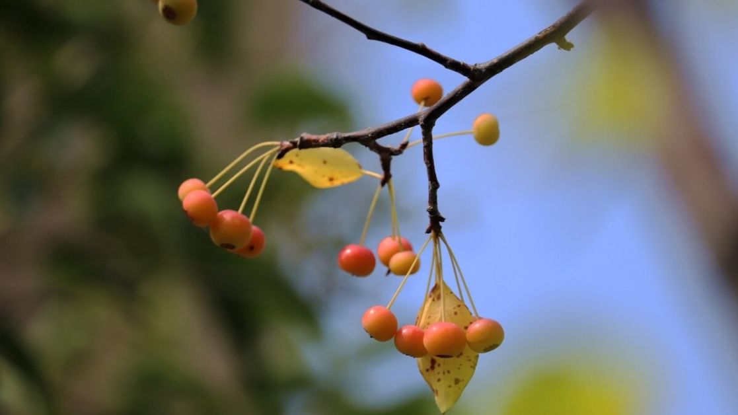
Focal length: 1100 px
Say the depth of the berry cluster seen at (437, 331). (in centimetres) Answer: Looks like 28.5 centimetres.
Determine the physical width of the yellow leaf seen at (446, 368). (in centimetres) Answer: Approximately 1.5 centimetres.
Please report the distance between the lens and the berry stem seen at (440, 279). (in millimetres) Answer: 301 millimetres, roughly.
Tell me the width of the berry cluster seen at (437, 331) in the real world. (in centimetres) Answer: Probably around 3.7 centimetres.
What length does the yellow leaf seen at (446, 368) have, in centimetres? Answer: That's around 3.4 centimetres.
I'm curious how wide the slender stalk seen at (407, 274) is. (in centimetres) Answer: 0.1 centimetres, roughly.
